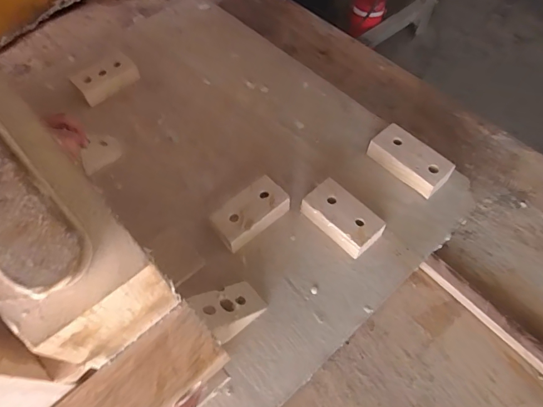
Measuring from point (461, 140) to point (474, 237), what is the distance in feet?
0.455

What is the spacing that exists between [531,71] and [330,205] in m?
2.046

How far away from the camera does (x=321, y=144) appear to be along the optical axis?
47.1 cm

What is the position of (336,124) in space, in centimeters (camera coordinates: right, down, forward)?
(7.7, -9.4, 48.7)

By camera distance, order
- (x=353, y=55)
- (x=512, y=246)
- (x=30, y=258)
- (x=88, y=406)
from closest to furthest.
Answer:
1. (x=30, y=258)
2. (x=88, y=406)
3. (x=512, y=246)
4. (x=353, y=55)

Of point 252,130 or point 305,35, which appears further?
point 305,35

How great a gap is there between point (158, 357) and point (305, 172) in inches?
13.83

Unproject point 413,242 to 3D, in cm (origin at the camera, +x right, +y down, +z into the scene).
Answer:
(14.0, 3.9, 40.2)

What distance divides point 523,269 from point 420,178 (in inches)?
5.78

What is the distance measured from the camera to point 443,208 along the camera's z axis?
0.428 m

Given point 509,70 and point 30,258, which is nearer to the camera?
point 30,258

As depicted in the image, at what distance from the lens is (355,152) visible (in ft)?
1.522

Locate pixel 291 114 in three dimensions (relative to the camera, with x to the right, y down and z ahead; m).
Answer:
(0.025, -0.107, 0.492)

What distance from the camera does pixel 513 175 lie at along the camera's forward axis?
491 mm

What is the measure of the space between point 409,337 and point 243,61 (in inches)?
15.47

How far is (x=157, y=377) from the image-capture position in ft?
0.374

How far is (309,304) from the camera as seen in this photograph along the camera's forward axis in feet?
1.217

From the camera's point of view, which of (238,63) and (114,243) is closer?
(114,243)

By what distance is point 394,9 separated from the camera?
1.898m

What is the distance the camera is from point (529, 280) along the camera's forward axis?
16.51 inches

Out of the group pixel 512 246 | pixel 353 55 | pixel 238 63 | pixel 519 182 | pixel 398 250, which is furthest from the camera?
pixel 353 55

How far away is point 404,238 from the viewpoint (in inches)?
15.97
